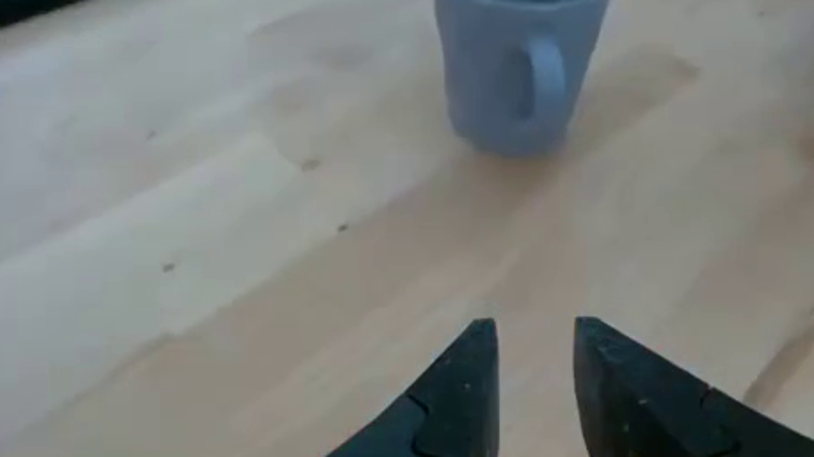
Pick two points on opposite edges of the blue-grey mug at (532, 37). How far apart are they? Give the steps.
Physical span ≈ 7.5 cm
Endpoints: (441, 37), (596, 37)
Span in pixels = 596 - 441 = 155 px
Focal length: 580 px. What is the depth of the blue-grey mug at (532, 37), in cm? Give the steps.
Distance = focal length · physical span / span in pixels = 580 · 7.5 / 155 = 28.1 cm
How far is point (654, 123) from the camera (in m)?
0.353
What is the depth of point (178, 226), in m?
0.293
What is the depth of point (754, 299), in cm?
27.6
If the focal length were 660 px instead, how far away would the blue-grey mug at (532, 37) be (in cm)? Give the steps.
Distance = focal length · physical span / span in pixels = 660 · 7.5 / 155 = 31.9 cm
